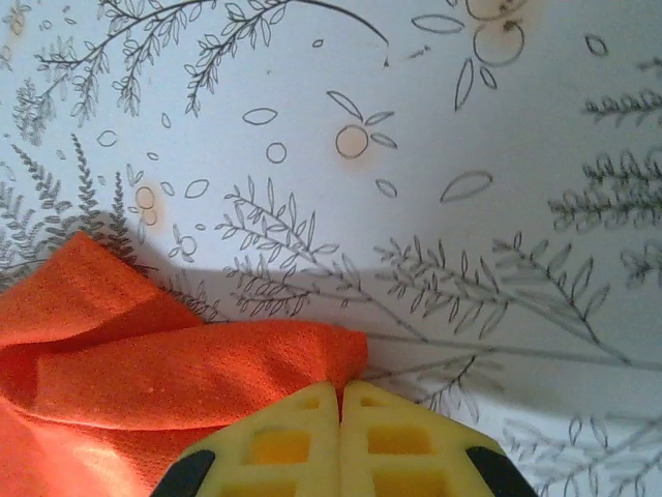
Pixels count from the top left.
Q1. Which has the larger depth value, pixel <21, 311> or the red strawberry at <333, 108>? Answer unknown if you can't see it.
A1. unknown

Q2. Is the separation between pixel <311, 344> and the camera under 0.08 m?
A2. no

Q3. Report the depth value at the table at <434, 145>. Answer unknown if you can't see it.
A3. about 0.089 m

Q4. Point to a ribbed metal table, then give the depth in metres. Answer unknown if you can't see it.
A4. unknown

